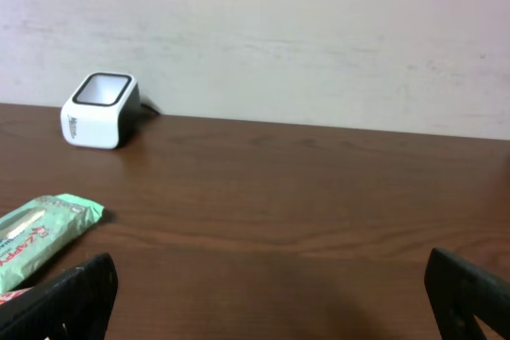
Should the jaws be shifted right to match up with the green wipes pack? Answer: no
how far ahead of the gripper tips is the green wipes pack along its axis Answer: 13.1 cm
